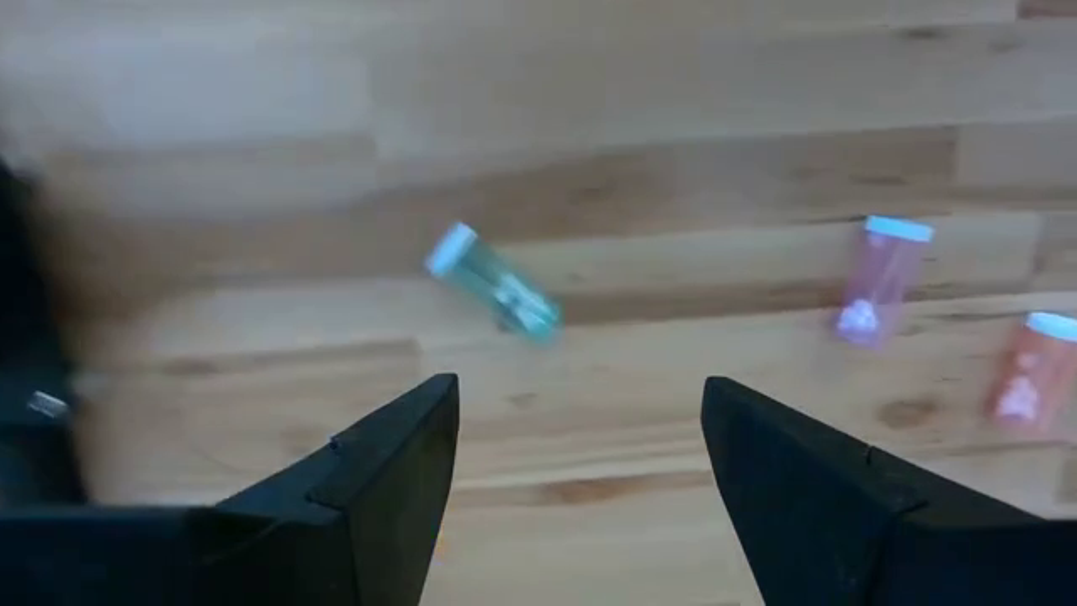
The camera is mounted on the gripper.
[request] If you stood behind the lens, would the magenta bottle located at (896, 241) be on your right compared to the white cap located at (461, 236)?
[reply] yes
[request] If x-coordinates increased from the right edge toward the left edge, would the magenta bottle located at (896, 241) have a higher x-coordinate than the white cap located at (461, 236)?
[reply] no
